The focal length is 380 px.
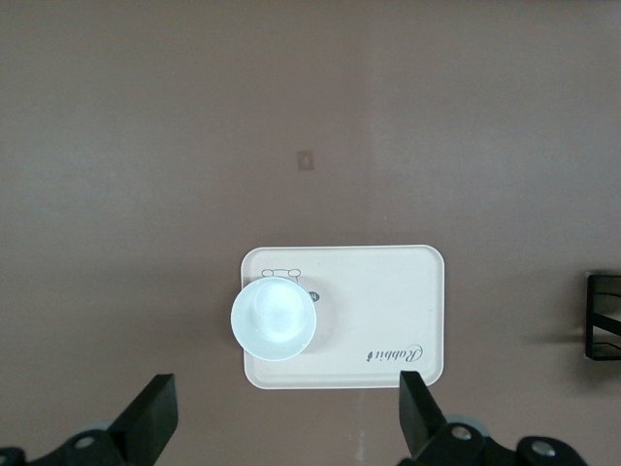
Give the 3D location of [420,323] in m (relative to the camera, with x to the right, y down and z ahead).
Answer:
(0.164, 0.133, 0.576)

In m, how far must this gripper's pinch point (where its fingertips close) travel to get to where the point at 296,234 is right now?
0.413

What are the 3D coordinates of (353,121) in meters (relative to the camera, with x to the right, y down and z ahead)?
(0.060, -0.172, 0.560)

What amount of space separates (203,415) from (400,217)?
436 mm

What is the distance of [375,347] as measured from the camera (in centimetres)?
57.9

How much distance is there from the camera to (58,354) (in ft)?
1.929

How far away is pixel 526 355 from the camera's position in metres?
0.580

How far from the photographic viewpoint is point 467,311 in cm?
57.6

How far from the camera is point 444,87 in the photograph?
555mm

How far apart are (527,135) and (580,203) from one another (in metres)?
0.132

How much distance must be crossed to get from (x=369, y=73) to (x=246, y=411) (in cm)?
55.1

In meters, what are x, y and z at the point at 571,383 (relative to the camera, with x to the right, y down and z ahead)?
(0.402, 0.229, 0.581)

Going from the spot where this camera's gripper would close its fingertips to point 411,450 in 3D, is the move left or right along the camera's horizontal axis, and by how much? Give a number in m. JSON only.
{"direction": "right", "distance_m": 0.045}

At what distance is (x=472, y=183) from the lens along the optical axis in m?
0.564

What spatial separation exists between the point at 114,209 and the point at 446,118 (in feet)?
1.711

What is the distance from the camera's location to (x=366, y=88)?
0.556 metres

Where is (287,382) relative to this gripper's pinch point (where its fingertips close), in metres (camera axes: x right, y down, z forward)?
(-0.030, 0.163, 0.420)

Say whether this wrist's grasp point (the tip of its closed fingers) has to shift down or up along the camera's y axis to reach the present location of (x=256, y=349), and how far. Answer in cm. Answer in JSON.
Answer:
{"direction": "down", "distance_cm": 9.7}

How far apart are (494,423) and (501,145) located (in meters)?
0.432

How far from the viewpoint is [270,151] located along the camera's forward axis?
1.851 feet

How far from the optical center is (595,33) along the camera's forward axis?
0.547m

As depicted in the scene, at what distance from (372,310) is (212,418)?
30.6cm
